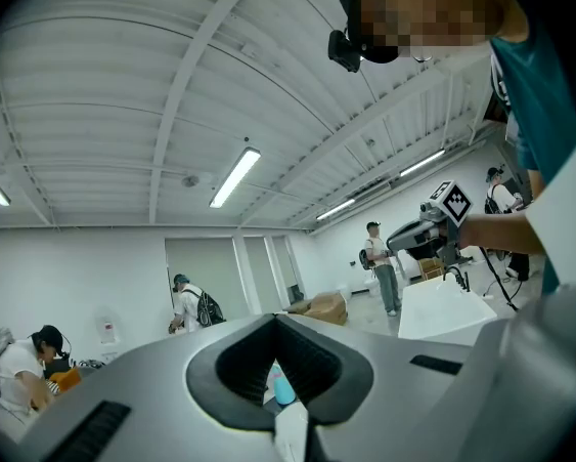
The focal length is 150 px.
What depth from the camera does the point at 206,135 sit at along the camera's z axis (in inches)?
57.39

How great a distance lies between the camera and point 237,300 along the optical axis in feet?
10.75

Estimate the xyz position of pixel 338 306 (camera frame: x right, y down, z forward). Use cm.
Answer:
(109.2, 161.6, 303.0)

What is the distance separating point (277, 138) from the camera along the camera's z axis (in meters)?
1.89

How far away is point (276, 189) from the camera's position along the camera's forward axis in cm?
288.0

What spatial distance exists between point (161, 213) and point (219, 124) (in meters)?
2.15

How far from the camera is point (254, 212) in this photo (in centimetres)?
336.8

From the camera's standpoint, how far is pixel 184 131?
1292 millimetres

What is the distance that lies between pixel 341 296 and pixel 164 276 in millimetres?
3755

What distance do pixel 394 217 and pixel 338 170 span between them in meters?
2.81

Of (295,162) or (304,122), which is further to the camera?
(295,162)

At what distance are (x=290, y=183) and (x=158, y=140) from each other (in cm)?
204.8

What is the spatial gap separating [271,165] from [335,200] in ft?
7.58

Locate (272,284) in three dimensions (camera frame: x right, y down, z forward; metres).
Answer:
(-0.427, 1.508, 4.186)

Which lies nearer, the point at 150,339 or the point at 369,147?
the point at 150,339

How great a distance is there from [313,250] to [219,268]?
369.8cm

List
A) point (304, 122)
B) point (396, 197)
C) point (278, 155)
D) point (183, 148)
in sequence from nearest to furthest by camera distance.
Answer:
point (183, 148) → point (304, 122) → point (278, 155) → point (396, 197)

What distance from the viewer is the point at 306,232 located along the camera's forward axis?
5918mm

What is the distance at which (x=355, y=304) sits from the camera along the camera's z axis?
410.0cm

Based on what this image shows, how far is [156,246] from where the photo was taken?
237.1cm

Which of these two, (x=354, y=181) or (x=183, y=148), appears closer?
(x=183, y=148)

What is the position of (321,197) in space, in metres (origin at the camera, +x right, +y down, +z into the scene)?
(0.936, -0.938, 4.197)

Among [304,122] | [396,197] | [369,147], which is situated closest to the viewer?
[304,122]
